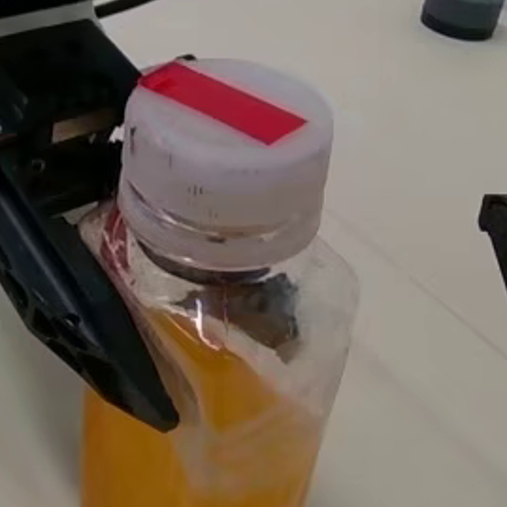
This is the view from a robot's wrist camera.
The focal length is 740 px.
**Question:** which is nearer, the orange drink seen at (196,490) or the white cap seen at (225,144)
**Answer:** Of the white cap seen at (225,144) and the orange drink seen at (196,490), the one nearer the lens is the white cap.

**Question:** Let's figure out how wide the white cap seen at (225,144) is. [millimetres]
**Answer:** In reality, the white cap seen at (225,144) is 39 millimetres wide.

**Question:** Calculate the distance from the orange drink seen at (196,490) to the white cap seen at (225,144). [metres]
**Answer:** The distance of the orange drink seen at (196,490) from the white cap seen at (225,144) is about 0.085 metres.

